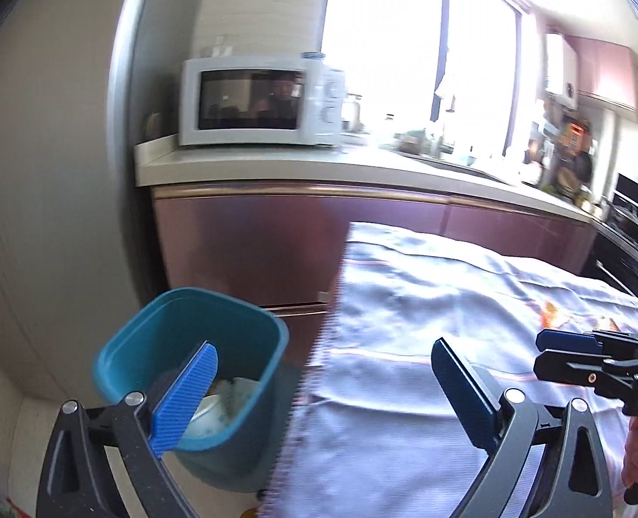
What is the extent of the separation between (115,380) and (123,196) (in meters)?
0.347

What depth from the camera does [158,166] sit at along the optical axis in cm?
43.4

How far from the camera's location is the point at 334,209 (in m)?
0.580

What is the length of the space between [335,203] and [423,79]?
1.100 meters

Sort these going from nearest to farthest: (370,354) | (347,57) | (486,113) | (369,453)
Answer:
(369,453) < (370,354) < (347,57) < (486,113)

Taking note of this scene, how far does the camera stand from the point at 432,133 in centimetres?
103.4

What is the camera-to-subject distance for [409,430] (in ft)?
0.484

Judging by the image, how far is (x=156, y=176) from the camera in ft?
1.445

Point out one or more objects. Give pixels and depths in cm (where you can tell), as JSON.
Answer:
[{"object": "white microwave", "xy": [259, 101], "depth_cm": 59.6}, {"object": "grey fridge", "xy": [38, 181]}, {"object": "pale blue cloth", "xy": [408, 315], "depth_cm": 25.4}, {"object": "teal trash bin", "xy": [252, 331], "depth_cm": 32.6}]

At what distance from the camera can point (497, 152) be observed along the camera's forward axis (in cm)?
143.8

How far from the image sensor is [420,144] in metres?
1.041

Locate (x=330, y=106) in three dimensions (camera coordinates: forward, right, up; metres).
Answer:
(0.652, 0.031, 0.422)

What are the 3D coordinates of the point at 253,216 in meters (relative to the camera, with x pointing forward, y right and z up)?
(0.542, -0.136, 0.088)

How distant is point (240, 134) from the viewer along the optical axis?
0.623 meters

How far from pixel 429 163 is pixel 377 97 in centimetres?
43.4

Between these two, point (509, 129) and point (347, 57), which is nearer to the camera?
point (347, 57)

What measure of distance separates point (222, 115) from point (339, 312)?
614 millimetres

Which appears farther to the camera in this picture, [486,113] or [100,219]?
[486,113]
